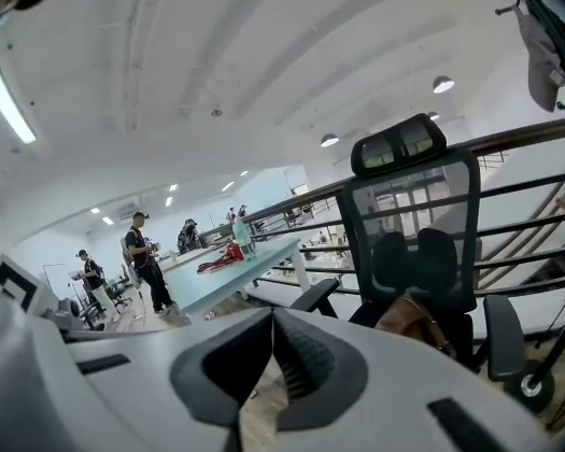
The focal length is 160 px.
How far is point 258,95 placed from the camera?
2.93m

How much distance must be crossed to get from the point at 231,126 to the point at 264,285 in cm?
352.2

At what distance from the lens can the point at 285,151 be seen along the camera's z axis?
4498 millimetres

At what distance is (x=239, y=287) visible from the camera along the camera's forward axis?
75.4 centimetres

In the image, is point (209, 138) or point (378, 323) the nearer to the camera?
point (378, 323)

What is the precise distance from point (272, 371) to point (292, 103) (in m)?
4.82

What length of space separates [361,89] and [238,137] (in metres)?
3.21

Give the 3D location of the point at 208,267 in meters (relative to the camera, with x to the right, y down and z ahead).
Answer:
(-0.512, 0.287, 1.033)

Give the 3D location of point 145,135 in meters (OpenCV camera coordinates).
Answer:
(-2.470, -1.697, 2.173)

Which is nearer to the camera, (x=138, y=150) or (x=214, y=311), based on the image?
(x=214, y=311)

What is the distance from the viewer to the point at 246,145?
3.68m

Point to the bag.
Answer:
(417, 319)

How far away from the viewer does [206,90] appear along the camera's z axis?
7.260 feet

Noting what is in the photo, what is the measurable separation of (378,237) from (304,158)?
190.70 inches

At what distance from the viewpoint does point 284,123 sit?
417.3cm

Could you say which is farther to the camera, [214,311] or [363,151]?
[214,311]

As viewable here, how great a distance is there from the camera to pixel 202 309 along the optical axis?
61.2 cm

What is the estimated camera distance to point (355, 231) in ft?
2.23
